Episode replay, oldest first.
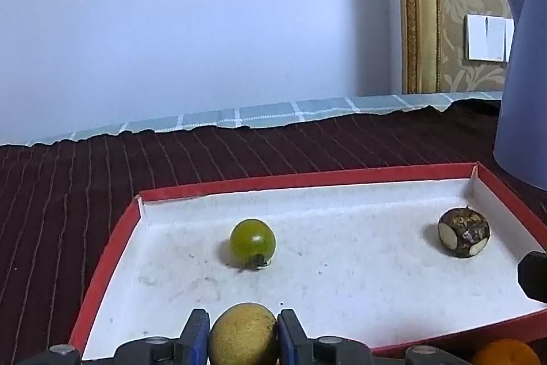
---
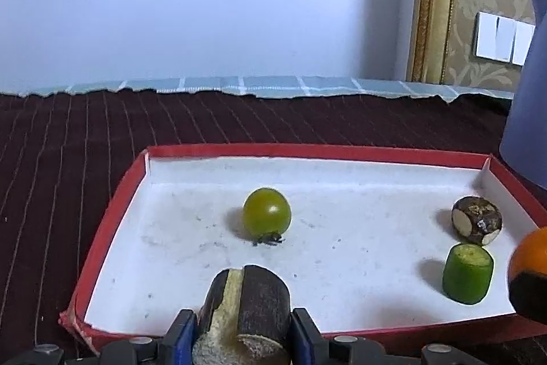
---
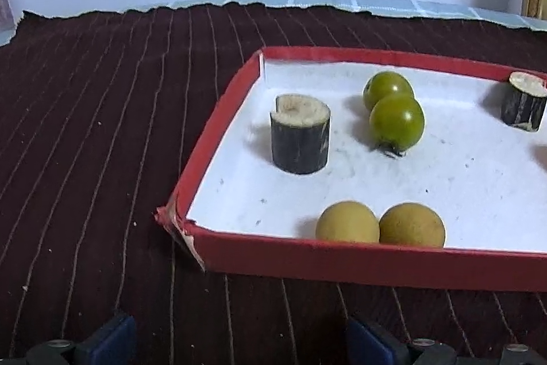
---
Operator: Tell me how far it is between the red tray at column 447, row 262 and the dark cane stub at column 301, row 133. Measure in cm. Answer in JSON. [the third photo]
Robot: {"answer_cm": 10.3}
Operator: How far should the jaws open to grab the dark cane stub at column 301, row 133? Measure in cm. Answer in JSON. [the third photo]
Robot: {"answer_cm": 3.1}
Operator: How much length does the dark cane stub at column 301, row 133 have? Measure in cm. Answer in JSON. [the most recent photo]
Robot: {"answer_cm": 4.6}
